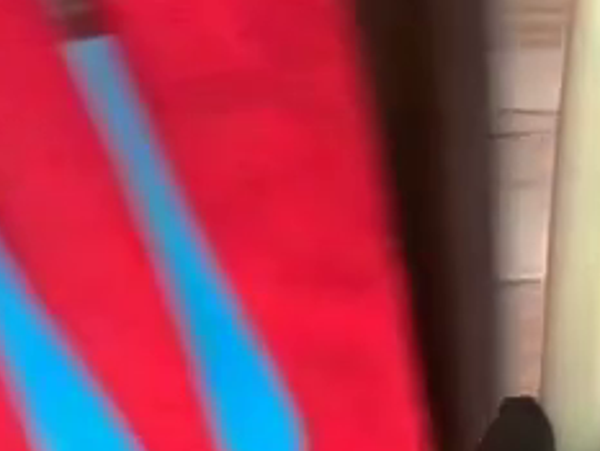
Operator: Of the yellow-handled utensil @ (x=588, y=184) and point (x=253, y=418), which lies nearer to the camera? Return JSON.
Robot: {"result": "yellow-handled utensil @ (x=588, y=184)"}
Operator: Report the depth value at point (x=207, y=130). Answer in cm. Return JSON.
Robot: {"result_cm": 17.5}
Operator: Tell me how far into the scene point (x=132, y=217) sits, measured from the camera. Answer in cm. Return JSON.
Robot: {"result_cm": 18.6}
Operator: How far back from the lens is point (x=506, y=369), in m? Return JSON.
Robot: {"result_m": 0.196}
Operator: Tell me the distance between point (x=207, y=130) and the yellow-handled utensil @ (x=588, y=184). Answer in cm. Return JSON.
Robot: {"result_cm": 10.1}
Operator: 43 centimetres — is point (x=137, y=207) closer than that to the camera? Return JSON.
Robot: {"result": true}
